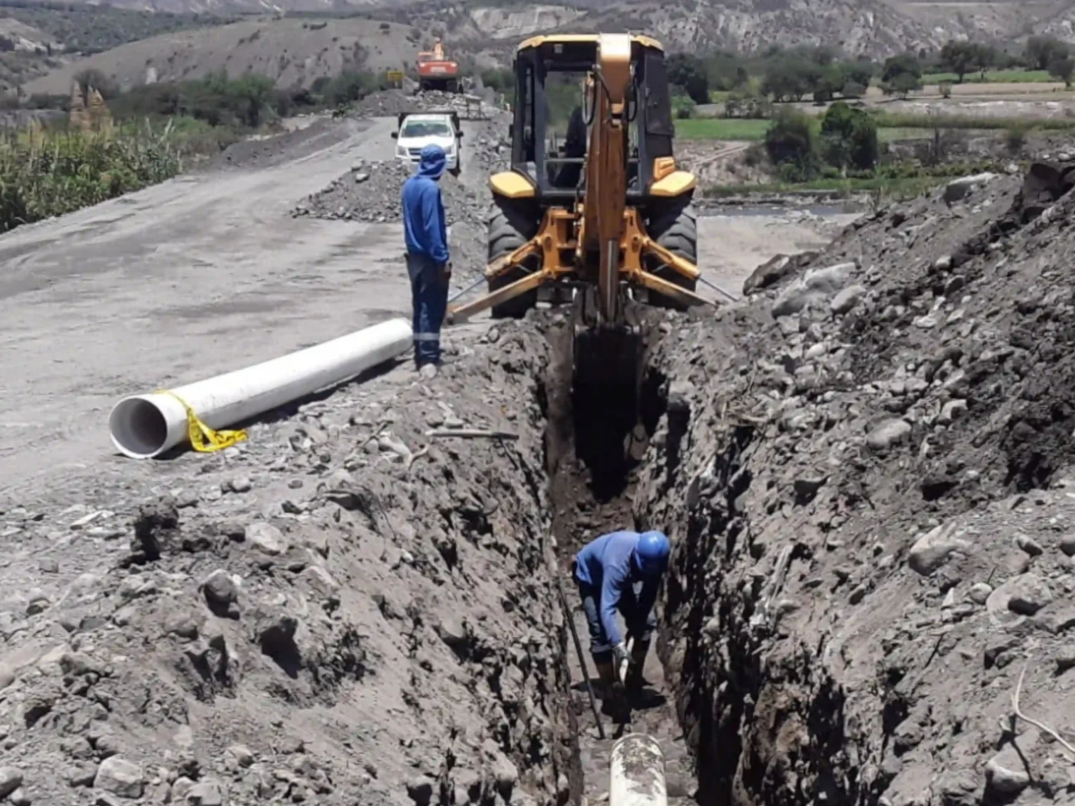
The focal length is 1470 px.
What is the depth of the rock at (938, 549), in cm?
646.9
